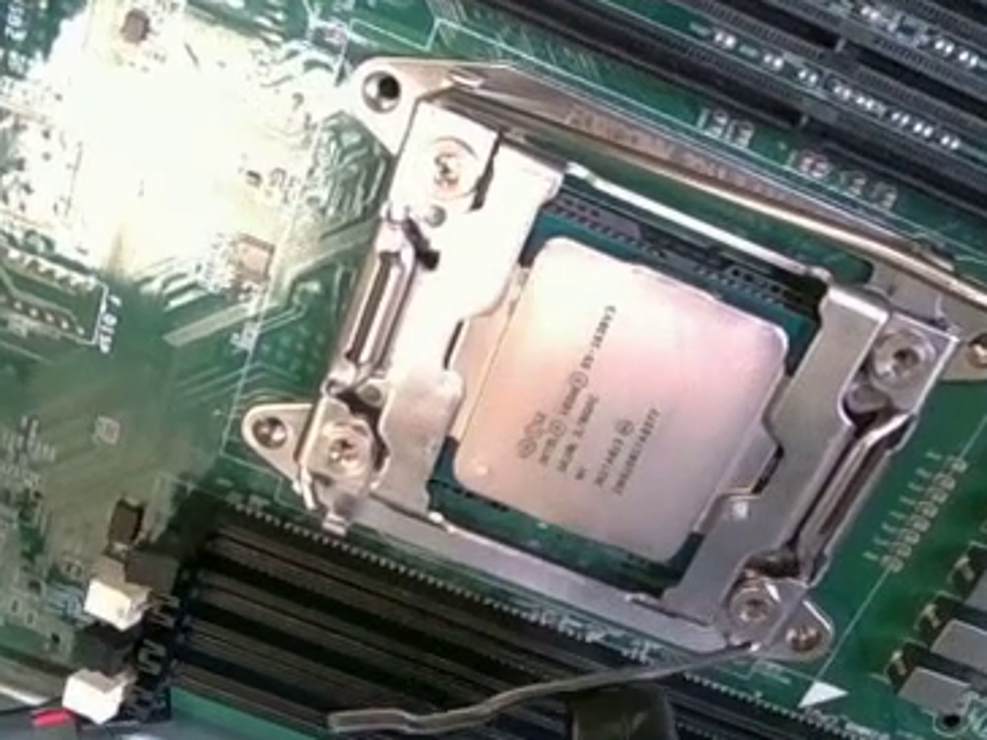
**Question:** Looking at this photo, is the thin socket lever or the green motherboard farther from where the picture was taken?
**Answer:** thin socket lever

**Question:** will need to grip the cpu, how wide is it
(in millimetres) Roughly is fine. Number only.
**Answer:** 44

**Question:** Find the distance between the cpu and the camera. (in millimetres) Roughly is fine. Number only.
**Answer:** 154

